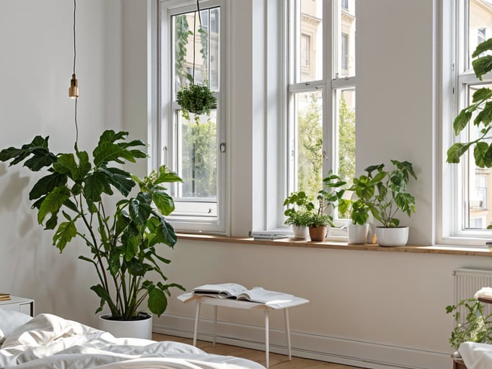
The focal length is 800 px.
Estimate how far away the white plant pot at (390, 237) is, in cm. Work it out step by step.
Opposite edges: (375, 235), (408, 236)
True size ≈ 21.5 cm
Size in pixels = √((408 - 375)² + (236 - 235)²) = 33 px
Depth = focal length · true size / size in pixels = 800 · 21.5 / 33 = 521.2 cm
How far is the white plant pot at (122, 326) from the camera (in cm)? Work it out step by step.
Opposite edges: (98, 323), (152, 326)
True size ≈ 39.4 cm
Size in pixels = √((152 - 98)² + (326 - 323)²) = 54 px
Depth = focal length · true size / size in pixels = 800 · 39.4 / 54 = 583.7 cm
